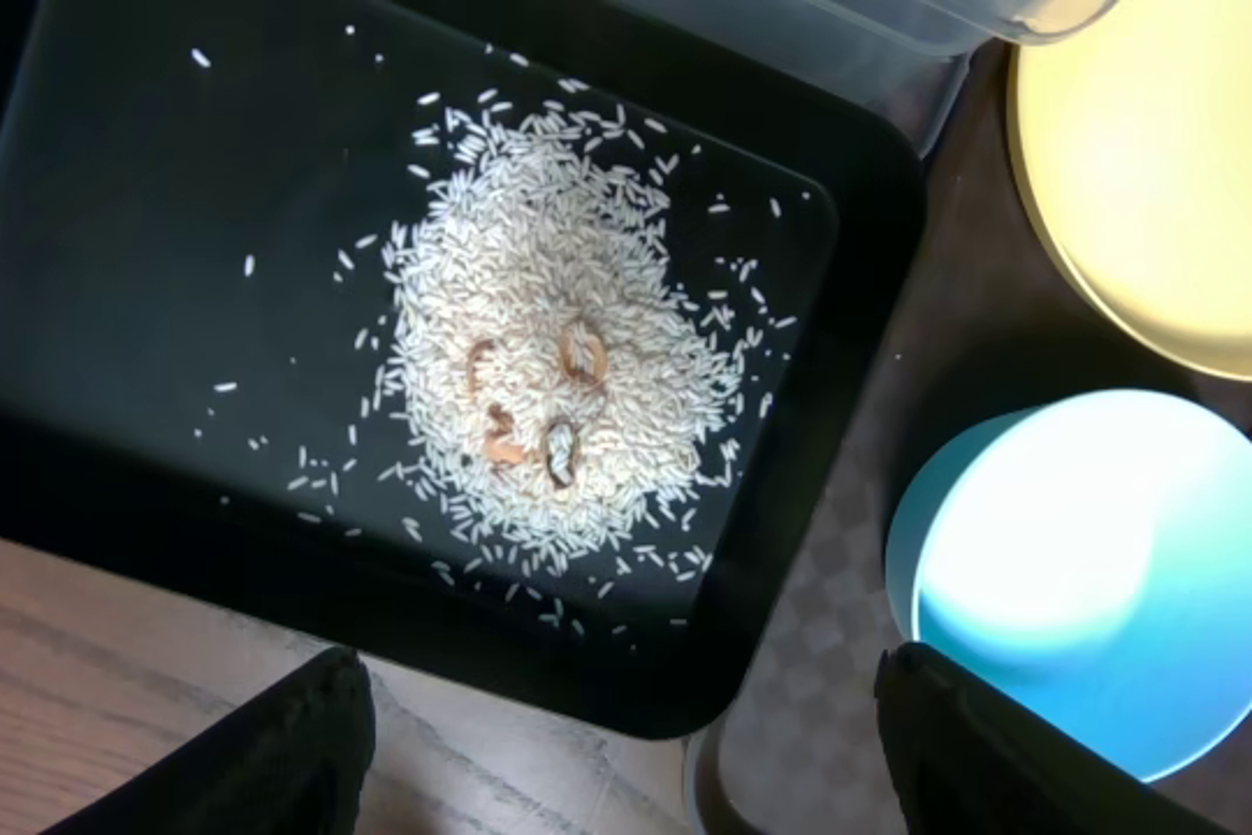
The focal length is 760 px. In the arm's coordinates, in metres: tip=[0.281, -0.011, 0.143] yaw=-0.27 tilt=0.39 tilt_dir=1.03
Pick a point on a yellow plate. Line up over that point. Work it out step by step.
Yellow plate: pixel (1183, 112)
Spot straight below the gripper: (567, 488)
Gap right in the image ≈ 0.203 m
Gap up in the image ≈ 0.124 m
Image right, in the arm's axes = (cos(yaw), sin(yaw)) = (cos(-0.27), sin(-0.27)) = (0.964, -0.267)
Image up, in the arm's axes = (-sin(yaw), cos(yaw)) = (0.267, 0.964)
Move = gap right × image right + gap up × image up = 0.203 × (0.964, -0.267) + 0.124 × (0.267, 0.964) = (0.229, 0.065) m
Goal = tip + move = (0.281, -0.011) + (0.229, 0.065) = (0.510, 0.054) m
Distance to move = √(0.229² + 0.065²) = 0.238 m
Lined up before the move (within 0.02 m)? 0.238 ≥ 0.02, so no
